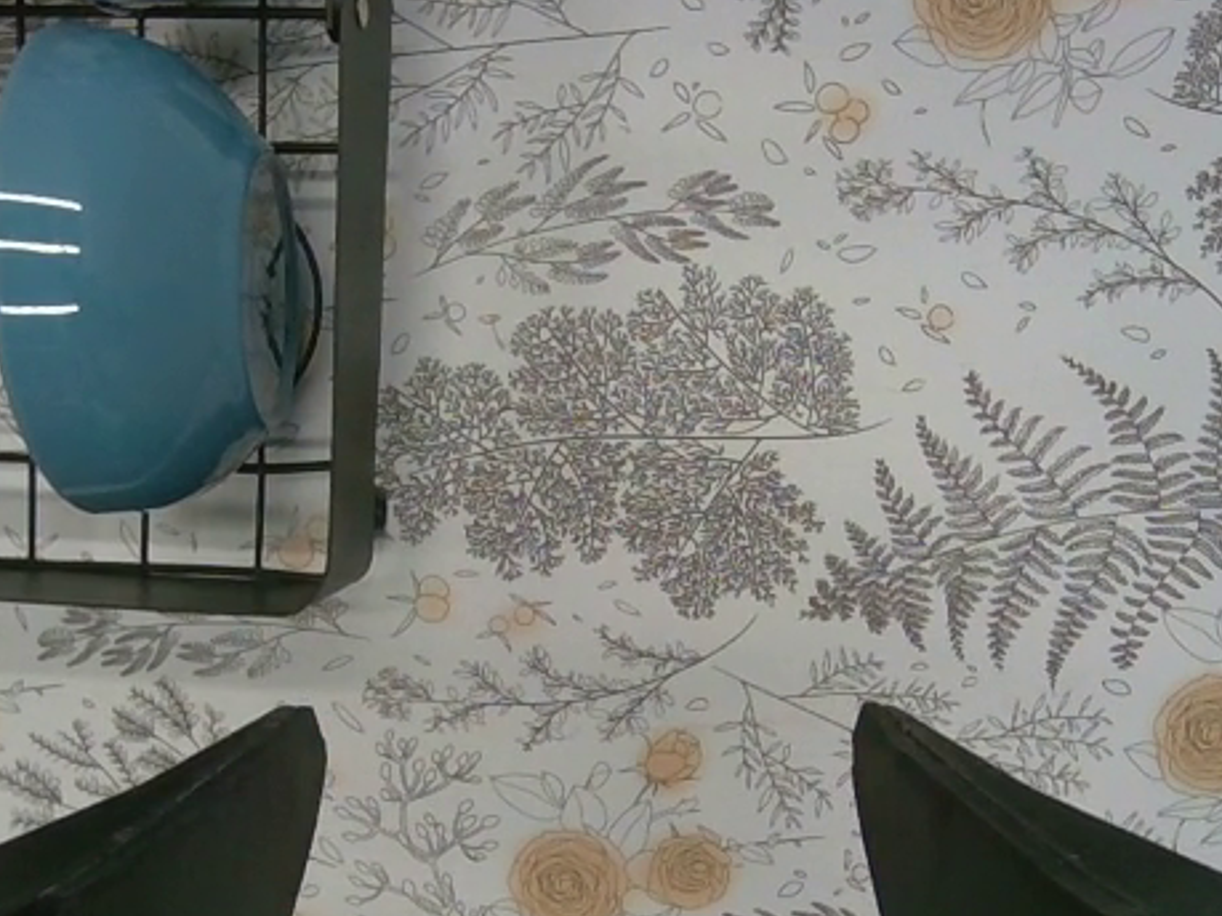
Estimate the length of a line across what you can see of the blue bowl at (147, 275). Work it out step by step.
Actual span ~ 10.5 cm
Edge pixels: (147, 43), (147, 507)
Span in the image = 507 - 43 = 464 px
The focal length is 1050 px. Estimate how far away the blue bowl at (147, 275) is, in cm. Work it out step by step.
Depth = focal length * actual span / span in the image = 1050 * 10.5 / 464 = 23.8 cm
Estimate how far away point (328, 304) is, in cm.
32.2
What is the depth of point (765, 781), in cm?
34.3
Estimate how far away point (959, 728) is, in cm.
33.6
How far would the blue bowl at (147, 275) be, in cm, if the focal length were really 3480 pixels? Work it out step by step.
Depth = focal length * actual span / span in the image = 3480 * 10.5 / 464 = 78.8 cm
